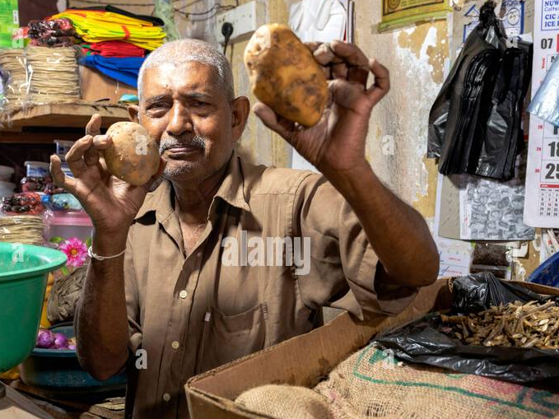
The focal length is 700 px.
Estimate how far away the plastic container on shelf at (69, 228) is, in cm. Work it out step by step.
Edges: (45, 226), (92, 226)
Real span ≈ 26.6 cm
Span in the image = 92 - 45 = 47 px
Distance from the camera = focal length * real span / span in the image = 700 * 26.6 / 47 = 396.2 cm
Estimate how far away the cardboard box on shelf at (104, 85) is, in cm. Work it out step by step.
Edges: (79, 69), (135, 94)
Real span ≈ 33.5 cm
Span in the image = sqrt((135 - 79)^2 + (94 - 69)^2) = 61 px
Distance from the camera = focal length * real span / span in the image = 700 * 33.5 / 61 = 384.4 cm
